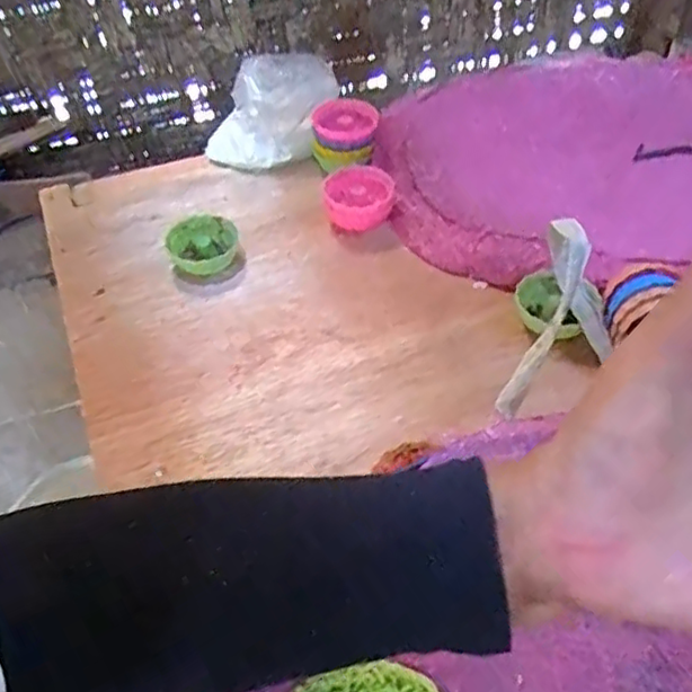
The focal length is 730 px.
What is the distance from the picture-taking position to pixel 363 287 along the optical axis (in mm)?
596

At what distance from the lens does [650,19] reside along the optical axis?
3.437 ft

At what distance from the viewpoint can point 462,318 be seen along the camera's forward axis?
575mm

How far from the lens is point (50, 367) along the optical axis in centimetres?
98.4

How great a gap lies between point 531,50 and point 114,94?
0.566m

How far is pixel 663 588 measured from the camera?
0.746ft

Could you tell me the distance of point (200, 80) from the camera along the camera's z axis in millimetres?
912

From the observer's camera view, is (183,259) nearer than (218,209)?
Yes

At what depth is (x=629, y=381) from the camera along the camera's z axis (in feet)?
0.767

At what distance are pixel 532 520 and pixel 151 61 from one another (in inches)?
31.27

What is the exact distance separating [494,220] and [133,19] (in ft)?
1.829

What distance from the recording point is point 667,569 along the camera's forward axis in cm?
22.7

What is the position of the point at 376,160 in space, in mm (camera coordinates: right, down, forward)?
(29, -172, 676)

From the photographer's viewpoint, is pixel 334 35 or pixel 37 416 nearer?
pixel 334 35

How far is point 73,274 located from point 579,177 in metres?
0.449

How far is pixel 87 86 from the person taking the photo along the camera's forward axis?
876mm

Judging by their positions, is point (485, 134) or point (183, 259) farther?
point (485, 134)

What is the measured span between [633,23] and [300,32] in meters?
0.499

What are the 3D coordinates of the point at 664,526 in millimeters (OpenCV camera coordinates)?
(100, 57, 229)

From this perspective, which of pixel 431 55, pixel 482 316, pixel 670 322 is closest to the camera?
pixel 670 322

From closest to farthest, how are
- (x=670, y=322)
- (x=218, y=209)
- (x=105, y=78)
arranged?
(x=670, y=322)
(x=218, y=209)
(x=105, y=78)

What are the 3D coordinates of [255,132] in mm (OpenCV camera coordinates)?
(-87, -204, 698)

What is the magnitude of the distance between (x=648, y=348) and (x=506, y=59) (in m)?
0.888
